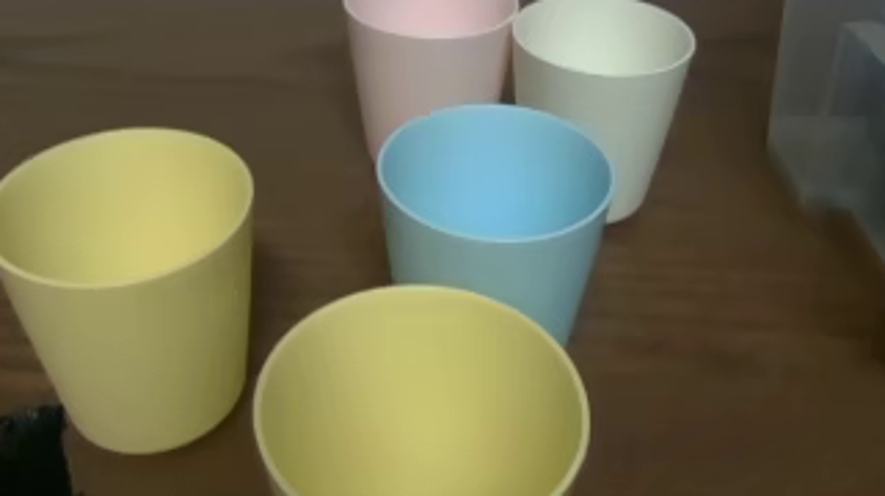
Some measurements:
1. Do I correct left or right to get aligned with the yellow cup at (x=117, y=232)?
The side of the gripper that the yellow cup at (x=117, y=232) is on is the left.
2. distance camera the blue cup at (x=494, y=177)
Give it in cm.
Measured from the camera, the blue cup at (x=494, y=177) is 32 centimeters away.
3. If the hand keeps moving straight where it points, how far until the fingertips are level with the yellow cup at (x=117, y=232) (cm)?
The approach-axis offset between the TCP and the yellow cup at (x=117, y=232) is 18 centimeters.
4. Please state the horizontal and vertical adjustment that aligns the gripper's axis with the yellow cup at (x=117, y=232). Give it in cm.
To center the yellow cup at (x=117, y=232) on the tool axis, the gripper moves 12 centimeters left and 9 centimeters down.
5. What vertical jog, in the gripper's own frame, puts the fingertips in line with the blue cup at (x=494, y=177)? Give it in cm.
The up/down move of the end effector in its own frame that lines it up with the blue cup at (x=494, y=177) is 9 centimeters down.
